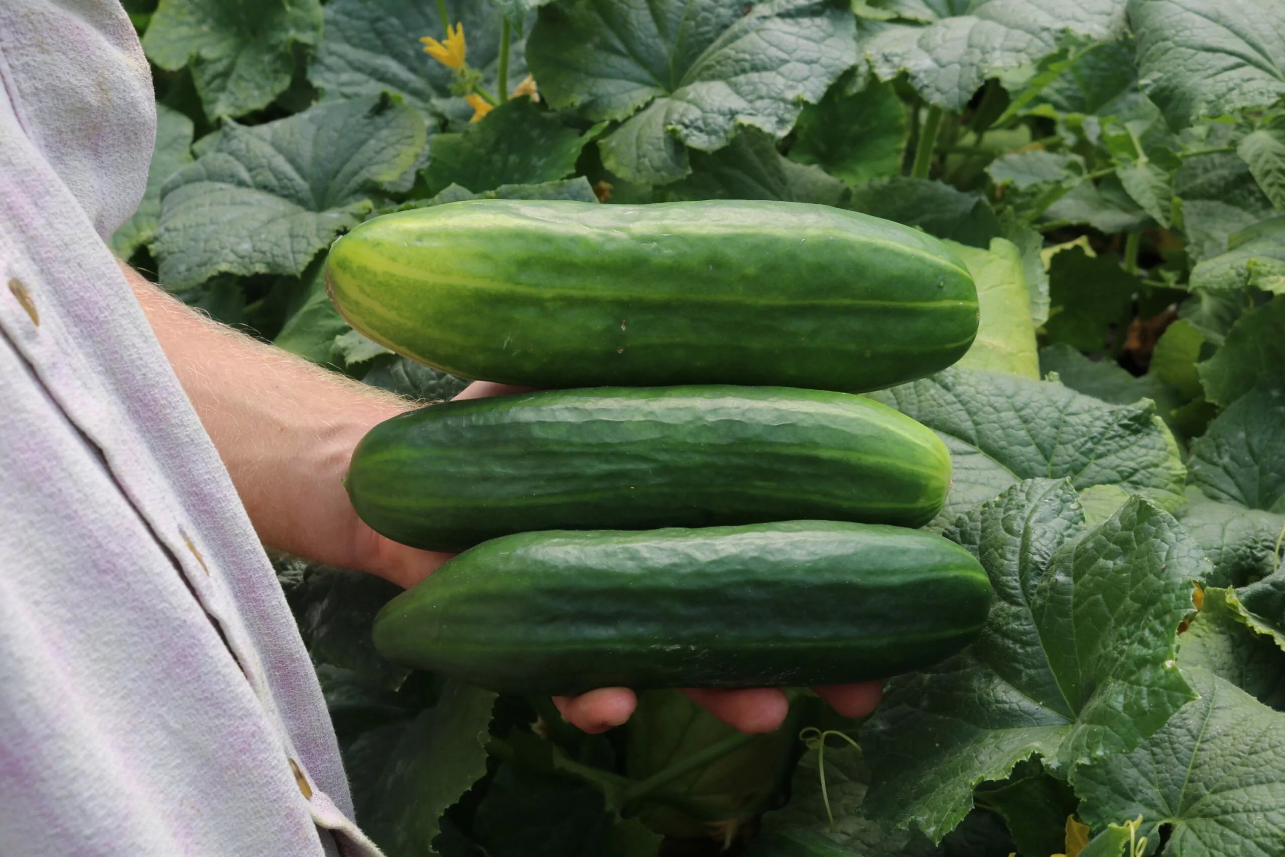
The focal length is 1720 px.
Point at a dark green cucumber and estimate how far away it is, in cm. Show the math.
Pixel: (655, 292)
Endpoints: (327, 276), (974, 307)
Size in the image = √((974 - 327)² + (307 - 276)²) = 648 px
Actual size ≈ 23.3 cm
Distance from the camera = focal length · actual size / size in the image = 1720 · 23.3 / 648 = 61.8 cm
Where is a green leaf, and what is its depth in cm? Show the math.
Pixel: (1038, 654)
Endpoints: (887, 821), (1169, 515)
Size in the image = √((1169 - 887)² + (821 - 515)²) = 416 px
Actual size ≈ 15.0 cm
Distance from the camera = focal length · actual size / size in the image = 1720 · 15.0 / 416 = 62.0 cm
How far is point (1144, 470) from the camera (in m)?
0.718
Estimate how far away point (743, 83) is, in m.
0.821
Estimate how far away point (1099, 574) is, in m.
0.610
